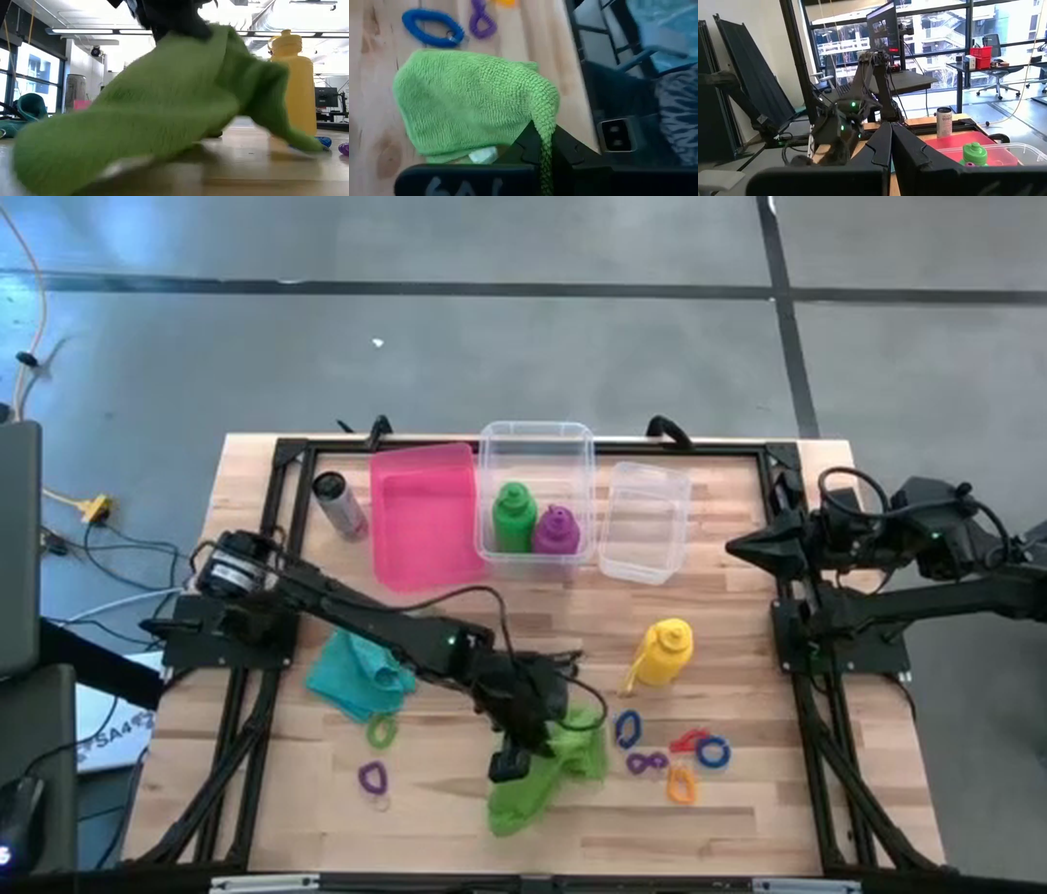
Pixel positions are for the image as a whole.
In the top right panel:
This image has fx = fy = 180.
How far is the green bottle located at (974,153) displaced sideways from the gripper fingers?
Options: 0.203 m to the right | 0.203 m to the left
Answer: 0.203 m to the right
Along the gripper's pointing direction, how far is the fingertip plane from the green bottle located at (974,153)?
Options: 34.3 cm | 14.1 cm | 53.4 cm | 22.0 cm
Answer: 22.0 cm
